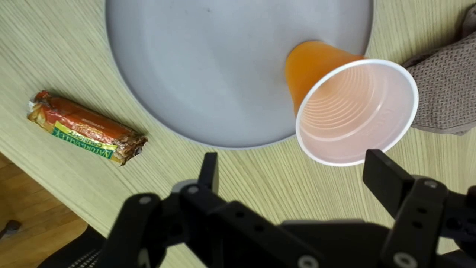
Q1. Which one is more in the foreground, the red-orange snack bar located at (86, 124) or the orange cup located at (319, 70)?
A1. orange cup

Q2. Camera-to-brown cloth located at (446, 85) range, in inches? Number only.
A2. 12

Q3. Could a parallel gripper set to 0.73 inches close around the red-orange snack bar located at (86, 124)?
A3. Nope

